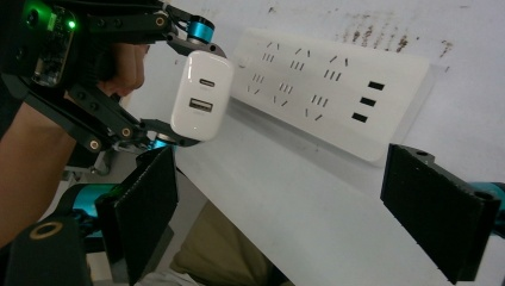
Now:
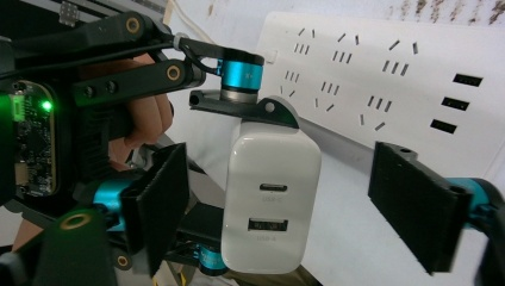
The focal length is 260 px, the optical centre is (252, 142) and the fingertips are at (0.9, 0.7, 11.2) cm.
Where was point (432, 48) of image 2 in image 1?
[358, 63]
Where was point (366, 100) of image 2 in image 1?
[310, 98]
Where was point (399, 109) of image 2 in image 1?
[332, 104]
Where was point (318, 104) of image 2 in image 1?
[276, 100]
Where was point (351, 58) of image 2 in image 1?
[303, 67]
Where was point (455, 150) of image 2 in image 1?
[365, 134]
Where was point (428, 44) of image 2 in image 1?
[355, 60]
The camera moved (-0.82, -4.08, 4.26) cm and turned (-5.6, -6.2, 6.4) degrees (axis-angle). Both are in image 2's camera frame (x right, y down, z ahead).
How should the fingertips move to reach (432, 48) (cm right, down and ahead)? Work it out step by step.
In image 1: (358, 63)
Lens distortion: small
Corrected for the turn = (358, 63) rotated by (5.6, 6.2, -6.4) degrees = (385, 15)
Shift in x = 385 - 432 = -47 px
Pixels from centre = 385 - 252 = 133 px
Depth = (focal length × move right - pixels from centre × move ahead) / shift = (260 × (-0.82) - 133 × 4.26) / (-47) = (-213.2 - 566.58) / (-47) = -779.78 / (-47) = 16.6 cm
Right of the camera ≈ 11.7 cm
Down from the camera ≈ -6.1 cm
From the fingertips = (right, down, depth) - fingertips = (11.7, -6.1, 16.6) - (0.9, 0.7, 11.2) = (10.8, -6.8, 5.4) cm
Is that point where the fingertips would close? no
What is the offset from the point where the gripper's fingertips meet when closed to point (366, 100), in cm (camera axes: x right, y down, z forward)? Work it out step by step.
In image 1: (310, 98)
Lens distortion: small
Corrected for the turn = (310, 98) rotated by (5.6, 6.2, -6.4) degrees = (335, 61)
Shift in y = 61 - 100 = -39 px
Pixels from centre = 61 - 142 = -81 px
Depth = (focal length × move down - pixels from centre × move ahead) / shift = (260 × (-4.08) - (-81) × 4.26) / (-39) = (-1060.8 - (-345.06)) / (-39) = -715.74 / (-39) = 18.4 cm
Right of the camera = (x - centre x) × depth / focal length = (366 - 252) × 18.4 / 260 = 8.1 cm
Down from the camera = (y - centre y) × depth / focal length = (100 - 142) × 18.4 / 260 = -3.0 cm
From the fingertips = (right, down, depth) - fingertips = (8.1, -3.0, 18.4) - (0.9, 0.7, 11.2) = (7.2, -3.7, 7.2) cm
Is that point where the fingertips would close? no
